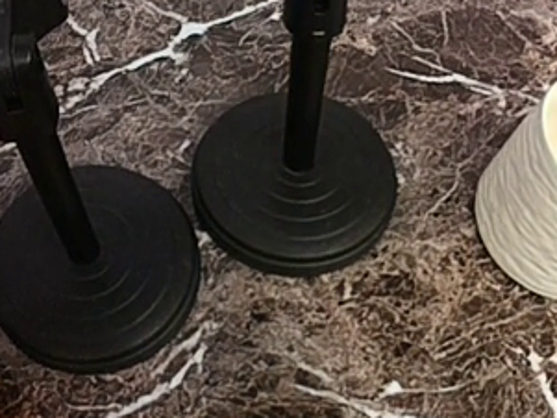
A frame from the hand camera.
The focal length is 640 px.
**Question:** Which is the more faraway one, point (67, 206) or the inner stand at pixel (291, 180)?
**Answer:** My answer is the inner stand at pixel (291, 180).

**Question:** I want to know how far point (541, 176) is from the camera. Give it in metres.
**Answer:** 0.277 metres, roughly.

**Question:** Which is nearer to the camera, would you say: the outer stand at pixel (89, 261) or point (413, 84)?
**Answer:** The outer stand at pixel (89, 261), I think.

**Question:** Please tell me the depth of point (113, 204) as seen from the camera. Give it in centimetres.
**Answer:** Roughly 31.8 centimetres.

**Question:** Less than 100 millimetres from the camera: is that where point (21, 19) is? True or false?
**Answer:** false

